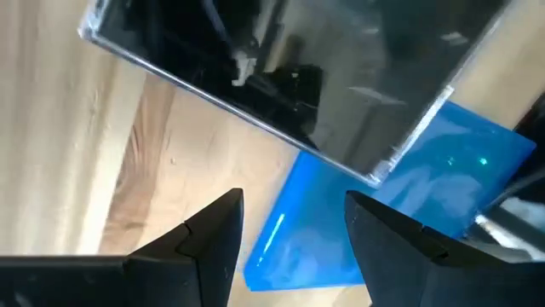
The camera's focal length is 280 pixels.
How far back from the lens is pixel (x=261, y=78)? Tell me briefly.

The distance from the camera to pixel (x=261, y=78) is 113 mm.

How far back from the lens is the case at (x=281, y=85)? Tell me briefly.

The distance from the camera to the case at (x=281, y=85) is 117 mm.

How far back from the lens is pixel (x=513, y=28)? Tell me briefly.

The distance from the camera to pixel (x=513, y=28) is 159 mm.

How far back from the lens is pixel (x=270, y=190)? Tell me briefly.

The distance from the camera to pixel (x=270, y=190) is 149 mm.

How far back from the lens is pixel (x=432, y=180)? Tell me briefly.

The distance from the camera to pixel (x=432, y=180) is 184 mm.

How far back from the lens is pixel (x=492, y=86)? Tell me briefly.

The distance from the camera to pixel (x=492, y=86) is 176 mm.

